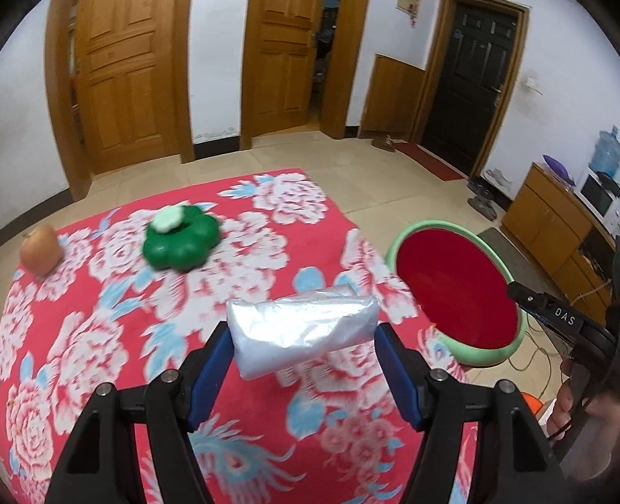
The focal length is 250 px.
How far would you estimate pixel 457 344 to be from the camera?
8.59 inches

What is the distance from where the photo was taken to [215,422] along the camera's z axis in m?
0.143

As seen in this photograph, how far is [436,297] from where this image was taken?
1.518 ft

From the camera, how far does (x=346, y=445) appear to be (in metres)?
0.142

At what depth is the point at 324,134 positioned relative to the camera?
86.61 inches

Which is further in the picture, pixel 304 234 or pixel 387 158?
pixel 387 158

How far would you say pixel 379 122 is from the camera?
2.205m

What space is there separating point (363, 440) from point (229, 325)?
139mm

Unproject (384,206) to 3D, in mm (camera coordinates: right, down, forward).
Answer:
(440, -270, 1405)

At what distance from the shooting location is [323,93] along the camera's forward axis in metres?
2.052

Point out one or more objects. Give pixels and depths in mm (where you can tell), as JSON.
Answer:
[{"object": "bin", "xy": [457, 293], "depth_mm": 423}, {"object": "clear plastic bag", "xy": [303, 329]}, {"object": "green flower-shaped container", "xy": [181, 244], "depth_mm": 231}, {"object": "onion", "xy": [41, 248]}, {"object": "floral tablecloth", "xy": [108, 358], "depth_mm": 155}]

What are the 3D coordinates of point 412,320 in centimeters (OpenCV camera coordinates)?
(10.3, 6.8, 22.9)

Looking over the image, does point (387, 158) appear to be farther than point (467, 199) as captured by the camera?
Yes

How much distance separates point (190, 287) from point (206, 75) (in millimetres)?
1618

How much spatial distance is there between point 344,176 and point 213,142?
0.962 meters

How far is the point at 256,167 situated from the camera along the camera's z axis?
155.7 cm

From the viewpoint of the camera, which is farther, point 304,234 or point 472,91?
point 472,91

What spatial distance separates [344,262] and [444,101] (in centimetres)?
275.7
